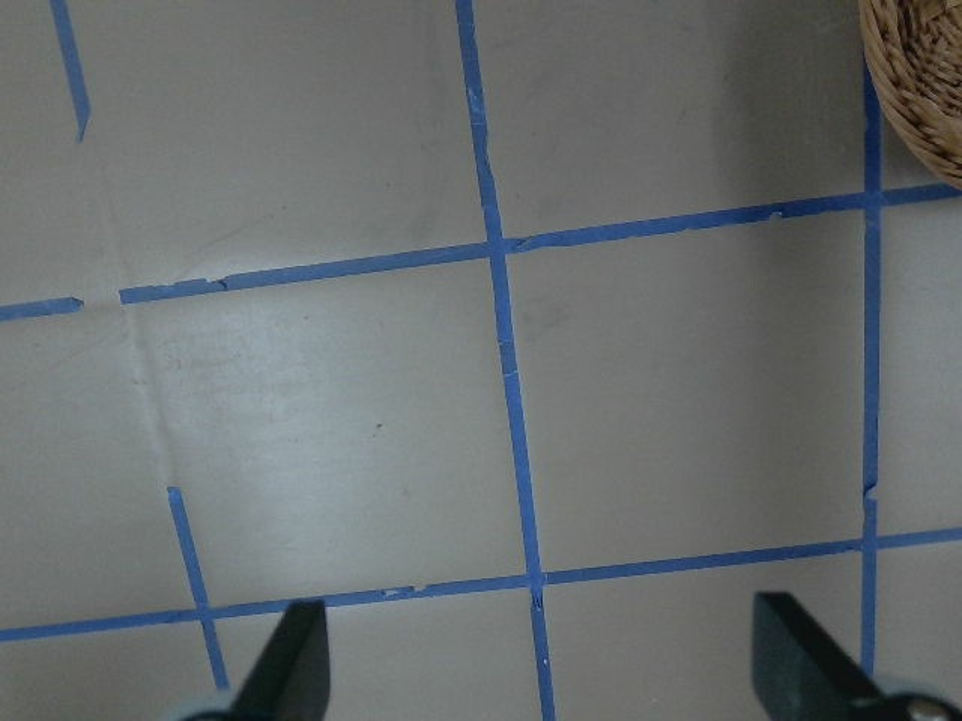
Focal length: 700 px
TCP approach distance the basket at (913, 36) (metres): 0.260
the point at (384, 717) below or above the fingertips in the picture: below
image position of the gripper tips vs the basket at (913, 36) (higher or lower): lower
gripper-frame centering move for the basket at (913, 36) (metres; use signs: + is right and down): [0.230, -0.218]
